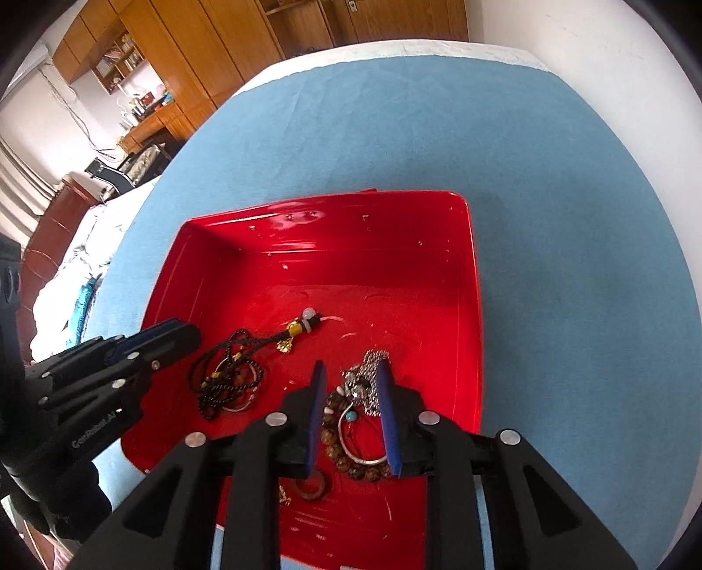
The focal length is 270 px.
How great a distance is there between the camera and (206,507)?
0.146 feet

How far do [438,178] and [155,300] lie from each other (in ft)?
0.970

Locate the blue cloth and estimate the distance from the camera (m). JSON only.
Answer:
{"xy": [571, 263], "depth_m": 0.178}

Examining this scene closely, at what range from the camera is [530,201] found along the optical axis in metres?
0.213

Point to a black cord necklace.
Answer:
[228, 377]

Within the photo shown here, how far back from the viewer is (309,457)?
65 mm

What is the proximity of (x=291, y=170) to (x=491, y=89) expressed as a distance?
1.298ft

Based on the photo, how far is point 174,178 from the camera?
1.374 feet

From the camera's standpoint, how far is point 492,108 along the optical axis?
0.295 m

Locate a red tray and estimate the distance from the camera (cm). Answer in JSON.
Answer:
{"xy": [474, 285], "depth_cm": 12.8}

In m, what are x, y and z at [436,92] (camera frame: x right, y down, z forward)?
(0.144, -0.347, 0.338)

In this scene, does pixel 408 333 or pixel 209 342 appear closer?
pixel 408 333

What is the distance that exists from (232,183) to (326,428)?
1.104 ft

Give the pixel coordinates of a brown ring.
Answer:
[309,485]

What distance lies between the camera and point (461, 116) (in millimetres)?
293

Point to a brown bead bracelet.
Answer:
(347, 465)

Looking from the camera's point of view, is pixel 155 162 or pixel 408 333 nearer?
pixel 408 333

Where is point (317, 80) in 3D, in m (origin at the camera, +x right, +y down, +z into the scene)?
(-0.077, -0.496, 0.463)

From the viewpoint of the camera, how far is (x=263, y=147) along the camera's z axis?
1.170ft

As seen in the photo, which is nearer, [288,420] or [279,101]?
[288,420]

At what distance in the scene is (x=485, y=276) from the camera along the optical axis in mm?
194

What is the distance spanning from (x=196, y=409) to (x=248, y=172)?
12.21 inches
